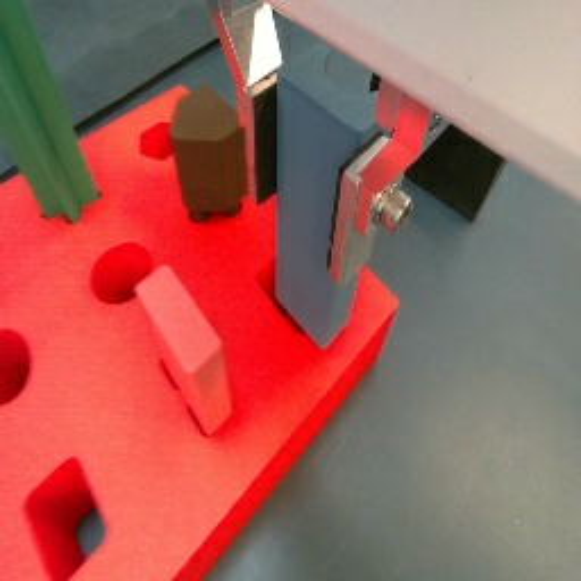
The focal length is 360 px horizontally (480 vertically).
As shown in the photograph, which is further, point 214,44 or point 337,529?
point 214,44

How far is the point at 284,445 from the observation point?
0.174 metres

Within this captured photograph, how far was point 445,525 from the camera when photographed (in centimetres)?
20.2

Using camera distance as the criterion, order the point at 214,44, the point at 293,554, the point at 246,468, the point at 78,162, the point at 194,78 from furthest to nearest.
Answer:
the point at 214,44
the point at 194,78
the point at 78,162
the point at 293,554
the point at 246,468

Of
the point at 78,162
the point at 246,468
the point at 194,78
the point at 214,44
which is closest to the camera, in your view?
the point at 246,468

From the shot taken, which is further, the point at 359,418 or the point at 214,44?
the point at 214,44

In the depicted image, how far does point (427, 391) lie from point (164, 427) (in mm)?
169

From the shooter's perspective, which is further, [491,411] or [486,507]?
[491,411]

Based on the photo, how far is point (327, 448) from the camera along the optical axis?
0.220 meters

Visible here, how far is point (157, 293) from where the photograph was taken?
14.5 centimetres

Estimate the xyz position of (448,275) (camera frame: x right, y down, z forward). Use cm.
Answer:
(13.2, -1.0, 28.3)

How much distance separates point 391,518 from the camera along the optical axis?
20.3 cm

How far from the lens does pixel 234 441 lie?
17.0cm

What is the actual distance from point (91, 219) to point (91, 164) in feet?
0.139

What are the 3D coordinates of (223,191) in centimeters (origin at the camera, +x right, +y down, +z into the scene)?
(-3.6, -4.6, 21.5)

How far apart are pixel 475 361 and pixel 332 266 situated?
0.554 ft

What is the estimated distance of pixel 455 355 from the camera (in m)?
0.251

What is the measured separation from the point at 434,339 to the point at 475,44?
8.52 inches

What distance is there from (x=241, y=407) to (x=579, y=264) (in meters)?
0.297

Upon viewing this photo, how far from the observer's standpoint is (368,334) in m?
0.199

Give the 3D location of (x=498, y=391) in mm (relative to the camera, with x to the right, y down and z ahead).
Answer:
(146, 50, 240)

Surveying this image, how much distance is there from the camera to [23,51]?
0.572ft

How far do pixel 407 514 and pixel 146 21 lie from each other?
42.0 cm
